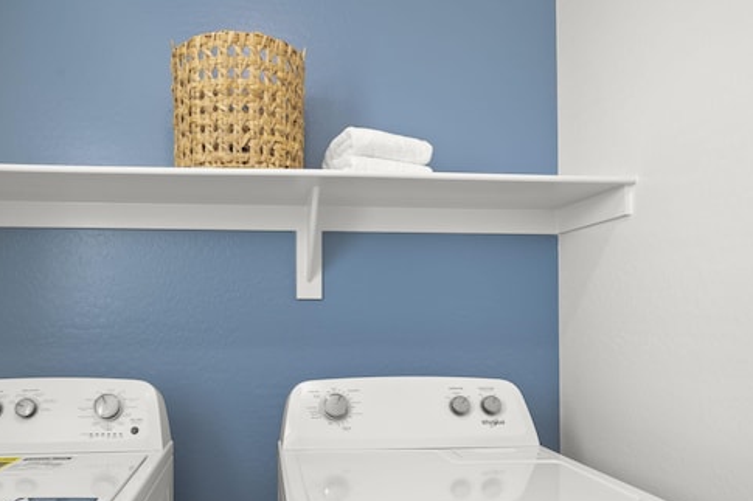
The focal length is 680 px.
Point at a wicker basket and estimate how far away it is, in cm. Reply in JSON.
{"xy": [238, 101], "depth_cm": 156.4}
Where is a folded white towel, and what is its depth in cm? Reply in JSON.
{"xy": [376, 166], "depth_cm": 164.1}
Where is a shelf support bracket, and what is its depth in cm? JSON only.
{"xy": [309, 252], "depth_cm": 185.2}
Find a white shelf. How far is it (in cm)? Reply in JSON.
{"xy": [235, 202], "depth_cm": 185.5}
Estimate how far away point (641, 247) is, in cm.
158.1
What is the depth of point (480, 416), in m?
1.683
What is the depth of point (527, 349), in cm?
195.7
